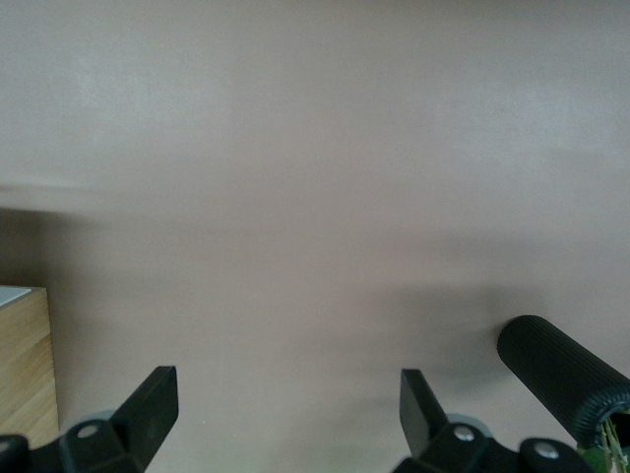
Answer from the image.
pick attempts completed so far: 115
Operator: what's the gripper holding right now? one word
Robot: nothing
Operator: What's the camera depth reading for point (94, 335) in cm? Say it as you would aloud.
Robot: Fifty-nine centimetres
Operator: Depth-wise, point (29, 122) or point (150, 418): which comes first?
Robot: Point (150, 418)
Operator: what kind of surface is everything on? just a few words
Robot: a plain, pale, smooth surface
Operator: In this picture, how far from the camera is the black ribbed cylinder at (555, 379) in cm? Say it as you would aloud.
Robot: Forty-eight centimetres
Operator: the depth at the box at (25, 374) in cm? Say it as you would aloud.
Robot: Fifty-four centimetres
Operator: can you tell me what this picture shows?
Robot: two black gripper fingers reach in over a mostly bare pale surface, with a dark ribbed cylinder at the lower right and the corner of a wood-look object at the lower left.
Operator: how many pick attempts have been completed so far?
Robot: 115 pick attempts have been completed so far.
